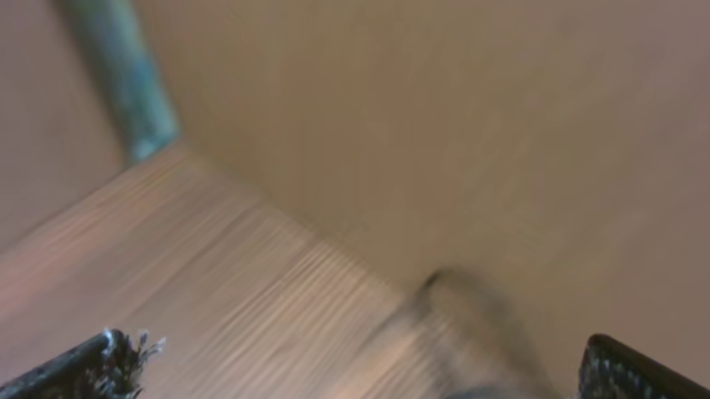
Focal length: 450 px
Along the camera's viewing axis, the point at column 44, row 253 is 501 millimetres out.
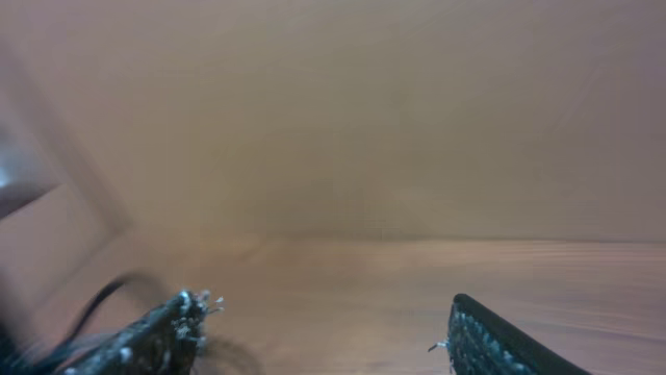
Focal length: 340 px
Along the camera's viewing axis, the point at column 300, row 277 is 667 millimetres out.
